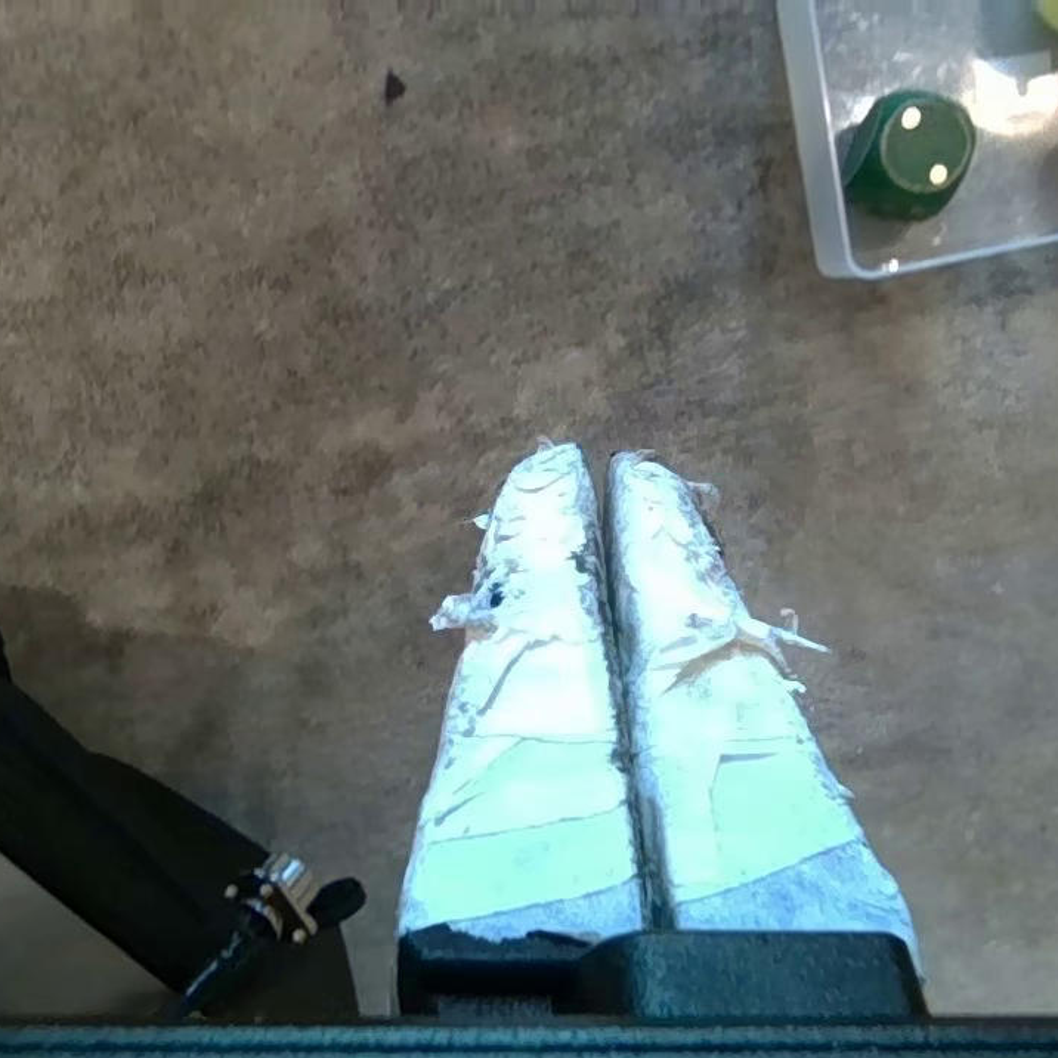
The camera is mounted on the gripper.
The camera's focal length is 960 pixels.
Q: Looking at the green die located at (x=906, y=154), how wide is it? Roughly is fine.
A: About 0.06 m
